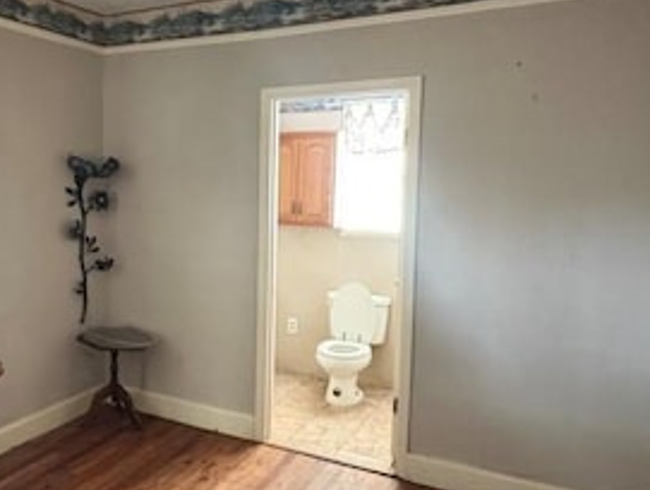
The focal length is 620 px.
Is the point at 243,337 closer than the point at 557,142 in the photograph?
No

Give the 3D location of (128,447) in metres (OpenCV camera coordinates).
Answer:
(-1.13, 1.15, 3.39)

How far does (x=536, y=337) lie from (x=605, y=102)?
1.07 m

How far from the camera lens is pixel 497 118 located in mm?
3119

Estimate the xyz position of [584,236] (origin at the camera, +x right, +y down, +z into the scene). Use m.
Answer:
(1.06, -0.04, 3.06)

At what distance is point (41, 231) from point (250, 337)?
1364 mm

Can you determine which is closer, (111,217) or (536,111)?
(536,111)

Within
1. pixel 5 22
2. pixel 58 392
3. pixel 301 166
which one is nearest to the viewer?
pixel 5 22

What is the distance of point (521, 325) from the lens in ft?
10.4

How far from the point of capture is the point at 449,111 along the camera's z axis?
10.4 ft

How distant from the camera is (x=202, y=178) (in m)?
3.62

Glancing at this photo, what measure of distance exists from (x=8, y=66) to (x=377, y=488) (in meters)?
2.89

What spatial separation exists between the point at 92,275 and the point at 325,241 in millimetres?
1913

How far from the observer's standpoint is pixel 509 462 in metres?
3.24

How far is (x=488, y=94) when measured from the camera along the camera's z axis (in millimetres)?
3121

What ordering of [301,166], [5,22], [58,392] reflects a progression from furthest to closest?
1. [301,166]
2. [58,392]
3. [5,22]

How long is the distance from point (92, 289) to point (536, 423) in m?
2.55

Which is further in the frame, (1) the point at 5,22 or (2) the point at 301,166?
(2) the point at 301,166

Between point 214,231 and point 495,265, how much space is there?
1.50m

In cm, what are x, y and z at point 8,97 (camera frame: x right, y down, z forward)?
(-169, -79, 301)

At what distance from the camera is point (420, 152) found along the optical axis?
322cm

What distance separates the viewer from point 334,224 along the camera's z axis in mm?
4949

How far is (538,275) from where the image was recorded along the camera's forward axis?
3.13 metres
